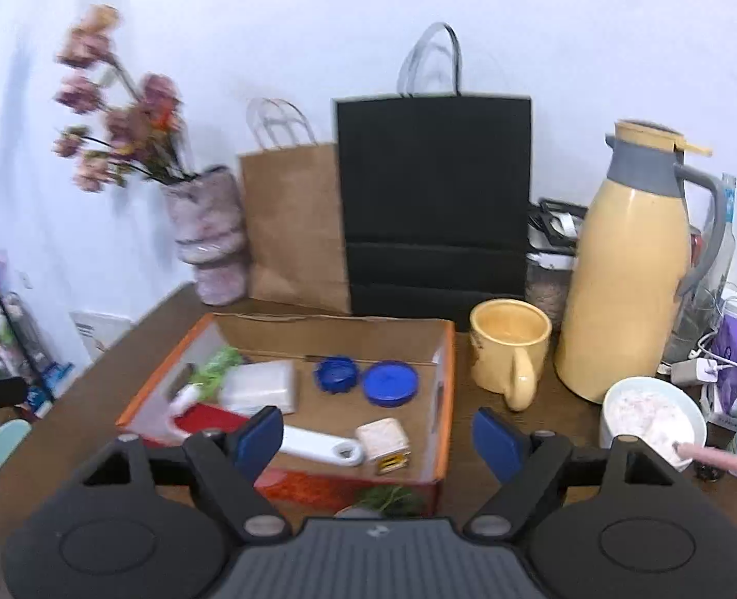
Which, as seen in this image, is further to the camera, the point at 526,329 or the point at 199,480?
the point at 526,329

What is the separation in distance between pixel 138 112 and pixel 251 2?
0.267m

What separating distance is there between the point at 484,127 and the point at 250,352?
43.0cm

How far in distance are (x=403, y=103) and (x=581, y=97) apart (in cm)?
26.2

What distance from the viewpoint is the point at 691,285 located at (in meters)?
0.276

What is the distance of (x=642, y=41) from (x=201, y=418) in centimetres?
76.6

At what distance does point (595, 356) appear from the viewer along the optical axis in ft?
1.202

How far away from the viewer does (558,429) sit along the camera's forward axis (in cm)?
36.3

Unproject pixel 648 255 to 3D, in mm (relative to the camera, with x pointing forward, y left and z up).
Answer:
(291, -263, 46)

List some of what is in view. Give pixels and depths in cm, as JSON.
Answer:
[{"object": "orange-and-red cardboard box", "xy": [446, 393], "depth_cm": 34.3}, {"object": "yellow mug", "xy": [509, 352], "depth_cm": 38.7}, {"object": "small house-shaped pale block", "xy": [384, 440], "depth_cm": 34.3}, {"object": "yellow thermos jug", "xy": [632, 269], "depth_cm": 30.5}, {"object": "white flat opener", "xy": [322, 446], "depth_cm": 35.1}, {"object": "white bowl", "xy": [651, 417], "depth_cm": 28.9}]

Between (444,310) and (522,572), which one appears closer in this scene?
(522,572)

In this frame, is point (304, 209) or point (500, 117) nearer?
point (500, 117)

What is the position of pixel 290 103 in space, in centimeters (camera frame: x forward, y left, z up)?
(56.2, 12.9, 32.1)

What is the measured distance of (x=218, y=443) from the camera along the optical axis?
0.309 feet

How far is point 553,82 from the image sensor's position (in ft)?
1.427

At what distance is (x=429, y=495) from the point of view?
26.5 centimetres

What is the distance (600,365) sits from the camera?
0.363 metres

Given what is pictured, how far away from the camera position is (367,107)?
0.443 m
